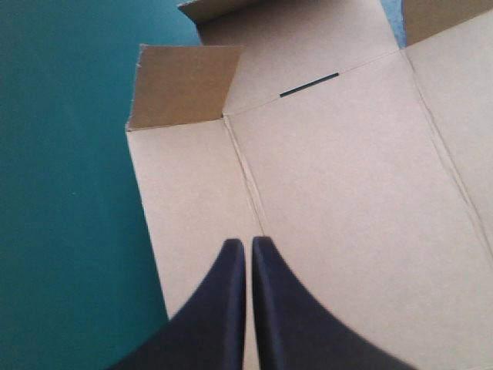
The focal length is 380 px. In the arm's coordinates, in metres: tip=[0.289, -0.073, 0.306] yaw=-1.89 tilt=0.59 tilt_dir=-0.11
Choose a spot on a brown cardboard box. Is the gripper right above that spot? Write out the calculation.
Brown cardboard box: at (362, 169)
Going straight down, the gripper lands at: (281, 252)
Gap right in the image ≈ 0.078 m
Gap up in the image ≈ 0.074 m
Image right, in the arm's axes = (cos(yaw), sin(yaw)) = (cos(-1.89), sin(-1.89)) = (-0.314, -0.949)
Image up, in the arm's axes = (-sin(yaw), cos(yaw)) = (0.949, -0.314)
Move = gap right * image right + gap up * image up = 0.078 * (-0.314, -0.949) + 0.074 * (0.949, -0.314) = (0.046, -0.097) m
Target = tip + move = (0.289, -0.073) + (0.046, -0.097) = (0.335, -0.170) m
Distance to move = sqrt(0.046^2 + (-0.097)^2) = 0.107 m
Lined up (within 0.02 m)? 0.107 >= 0.02, so no
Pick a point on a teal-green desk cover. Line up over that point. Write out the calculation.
Teal-green desk cover: at (81, 298)
Going straight down, the gripper lands at: (281, 252)
Gap right in the image ≈ -0.200 m
Gap up in the image ≈ -0.039 m
Image right, in the arm's axes = (cos(yaw), sin(yaw)) = (cos(-1.89), sin(-1.89)) = (-0.314, -0.949)
Image up, in the arm's axes = (-sin(yaw), cos(yaw)) = (0.949, -0.314)
Move = gap right * image right + gap up * image up = -0.200 * (-0.314, -0.949) + (-0.039) * (0.949, -0.314) = (0.026, 0.202) m
Target = tip + move = (0.289, -0.073) + (0.026, 0.202) = (0.315, 0.129) m
Distance to move = sqrt(0.026^2 + 0.202^2) = 0.204 m
Already lined up (within 0.02 m)? 0.204 >= 0.02, so no
